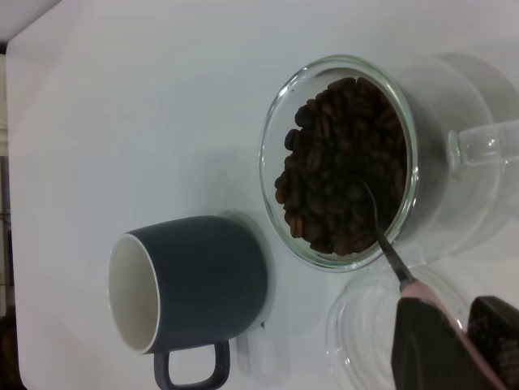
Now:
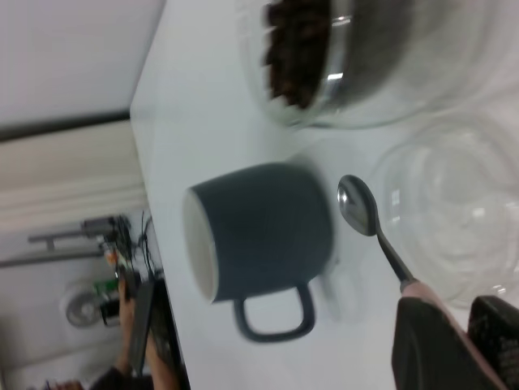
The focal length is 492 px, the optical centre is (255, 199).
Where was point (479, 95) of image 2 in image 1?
[454, 259]
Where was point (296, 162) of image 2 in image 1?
[237, 216]
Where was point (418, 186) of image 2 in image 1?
[370, 302]
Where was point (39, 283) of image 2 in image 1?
out of view
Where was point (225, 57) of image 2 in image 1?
[172, 70]
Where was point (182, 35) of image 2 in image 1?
[115, 13]
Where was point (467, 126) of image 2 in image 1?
[435, 277]
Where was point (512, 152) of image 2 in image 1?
hidden
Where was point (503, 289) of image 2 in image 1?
out of view
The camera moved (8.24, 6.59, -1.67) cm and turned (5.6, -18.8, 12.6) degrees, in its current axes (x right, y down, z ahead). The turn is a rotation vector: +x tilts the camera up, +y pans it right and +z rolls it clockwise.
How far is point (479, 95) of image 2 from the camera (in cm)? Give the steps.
In image 1: (454, 259)
Lens distortion: small
Without the rotation = (454, 259) rotated by (-5.6, 18.8, -12.6) degrees = (701, 251)
Parallax in x = 701 − 479 = 222 px
Pixels from centre = 701 − 255 = 446 px
Depth = (focal length × move right − pixels from centre × move ahead) ÷ parallax = (492 × 8.24 − 446 × (-1.67)) ÷ 222 = (4054.08 − (-744.82)) ÷ 222 = 4798.9 ÷ 222 = 21.6 cm
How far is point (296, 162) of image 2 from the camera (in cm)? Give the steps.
In image 1: (237, 216)
Lens distortion: small
Without the rotation = (237, 216) rotated by (-5.6, 18.8, -12.6) degrees = (412, 252)
Parallax in x = 412 − 296 = 116 px
Pixels from centre = 412 − 255 = 157 px
Depth = (focal length × move right − pixels from centre × move ahead) ÷ parallax = (492 × 8.24 − 157 × (-1.67)) ÷ 116 = (4054.08 − (-262.19)) ÷ 116 = 4316.27 ÷ 116 = 37.2 cm
